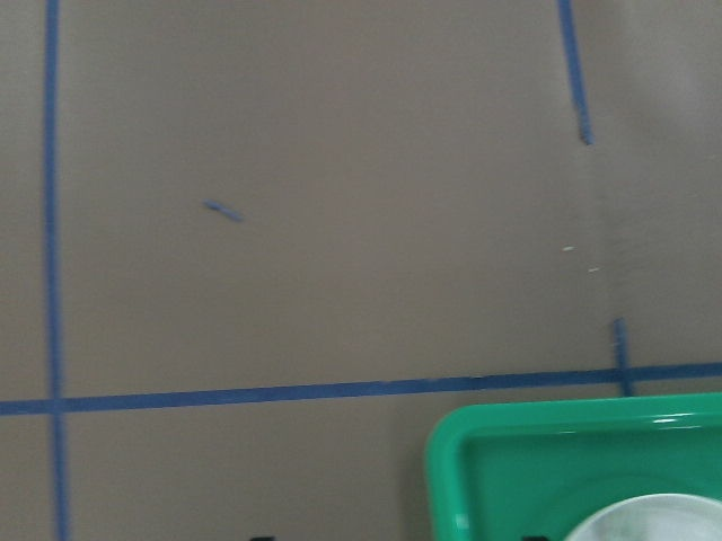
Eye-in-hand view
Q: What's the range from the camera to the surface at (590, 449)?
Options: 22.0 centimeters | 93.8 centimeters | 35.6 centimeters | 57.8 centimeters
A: 35.6 centimeters
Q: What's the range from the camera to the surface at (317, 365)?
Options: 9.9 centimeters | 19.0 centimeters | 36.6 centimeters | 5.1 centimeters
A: 36.6 centimeters
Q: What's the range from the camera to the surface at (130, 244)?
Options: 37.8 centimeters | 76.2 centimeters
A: 37.8 centimeters
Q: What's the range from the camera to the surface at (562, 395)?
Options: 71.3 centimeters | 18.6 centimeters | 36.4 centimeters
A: 36.4 centimeters
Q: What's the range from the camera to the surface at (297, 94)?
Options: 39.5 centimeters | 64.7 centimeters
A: 39.5 centimeters
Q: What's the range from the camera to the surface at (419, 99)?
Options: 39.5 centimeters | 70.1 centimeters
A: 39.5 centimeters
